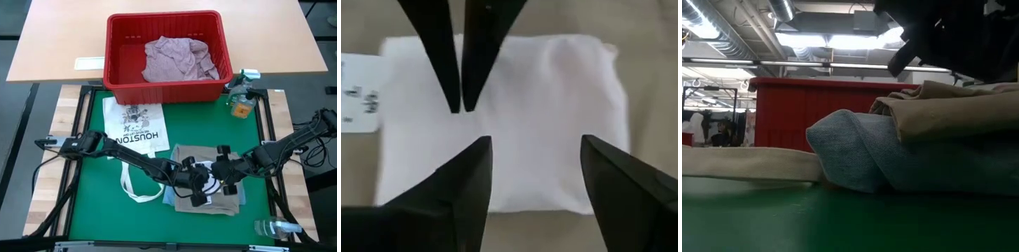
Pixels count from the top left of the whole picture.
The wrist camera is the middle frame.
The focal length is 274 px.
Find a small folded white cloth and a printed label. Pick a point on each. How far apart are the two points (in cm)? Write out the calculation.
Small folded white cloth: pixel (530, 92), depth ≈ 15.7 cm
Printed label: pixel (348, 92), depth ≈ 16.2 cm
Gap across the image ≈ 10.8 cm
Depth gap = 16.2 - 15.7 = 0.5 cm
Straight-line distance = sqrt(gap across the image^2 + depth gap^2) = sqrt(10.8^2 + 0.5^2) = 10.8 cm
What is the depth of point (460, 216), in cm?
5.9
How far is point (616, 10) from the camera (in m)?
0.190
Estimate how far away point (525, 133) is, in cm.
15.2
